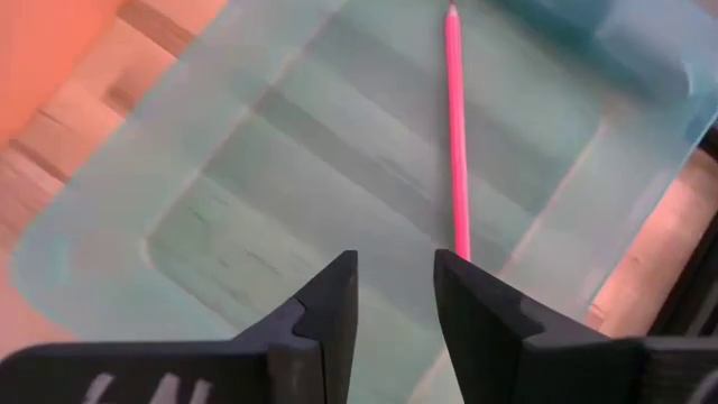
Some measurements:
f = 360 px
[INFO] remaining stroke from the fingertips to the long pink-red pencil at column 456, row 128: 11.7 centimeters
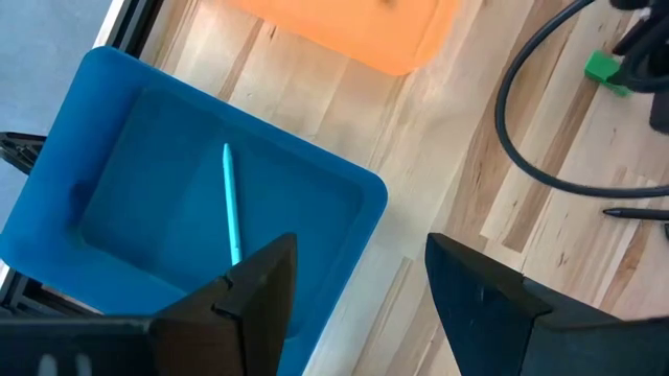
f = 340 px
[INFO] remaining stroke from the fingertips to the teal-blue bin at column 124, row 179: 20.8 centimeters
